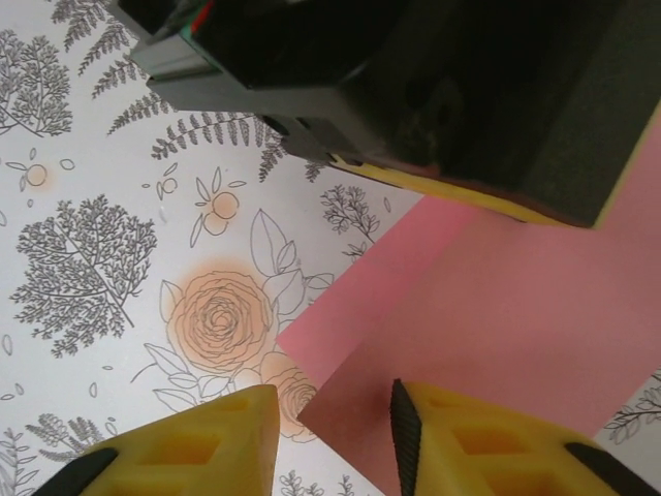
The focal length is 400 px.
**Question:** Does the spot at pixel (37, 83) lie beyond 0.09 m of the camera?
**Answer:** yes

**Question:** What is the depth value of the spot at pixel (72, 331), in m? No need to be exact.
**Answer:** 0.16

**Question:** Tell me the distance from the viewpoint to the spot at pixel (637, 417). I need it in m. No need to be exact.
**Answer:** 0.14

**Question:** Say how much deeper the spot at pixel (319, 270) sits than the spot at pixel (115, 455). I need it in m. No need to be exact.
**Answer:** 0.09

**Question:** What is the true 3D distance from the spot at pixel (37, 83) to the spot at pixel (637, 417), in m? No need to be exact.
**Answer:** 0.27

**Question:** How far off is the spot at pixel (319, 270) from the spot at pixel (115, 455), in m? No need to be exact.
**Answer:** 0.10

